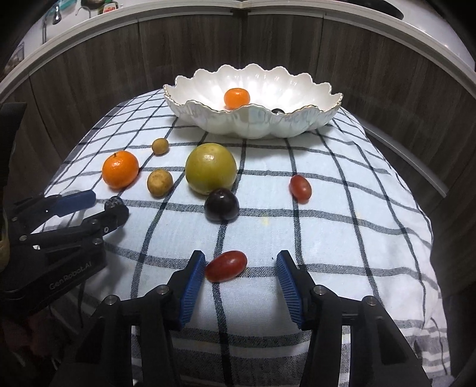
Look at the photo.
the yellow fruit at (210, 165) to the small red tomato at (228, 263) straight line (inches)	3
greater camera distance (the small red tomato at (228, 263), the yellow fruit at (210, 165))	yellow fruit
